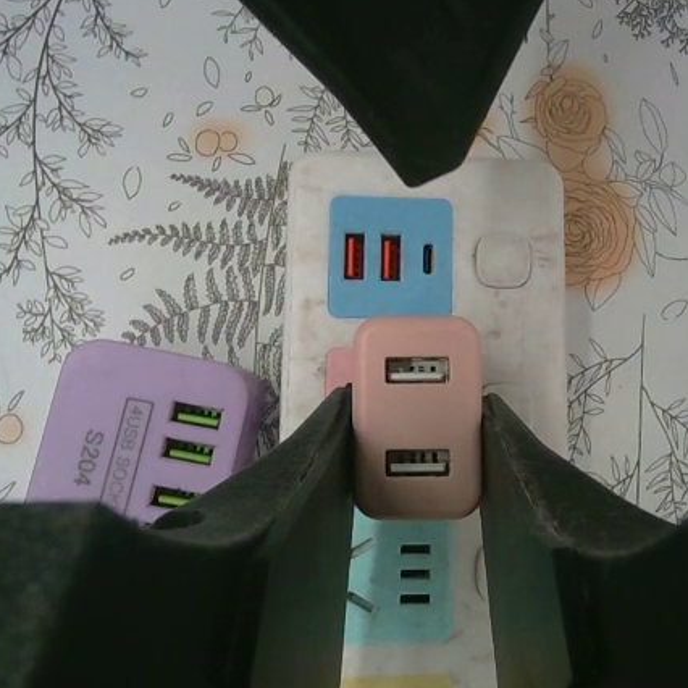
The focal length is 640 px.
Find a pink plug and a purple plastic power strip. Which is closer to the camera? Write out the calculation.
Pink plug: at (414, 364), depth ≈ 12.8 cm
Purple plastic power strip: at (149, 425), depth ≈ 16.3 cm
Depths: 12.8 < 16.3
Closer: pink plug
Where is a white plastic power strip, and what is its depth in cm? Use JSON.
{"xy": [507, 202], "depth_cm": 18.3}
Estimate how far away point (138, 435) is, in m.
0.163
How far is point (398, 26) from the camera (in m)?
0.098
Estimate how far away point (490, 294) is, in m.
0.178
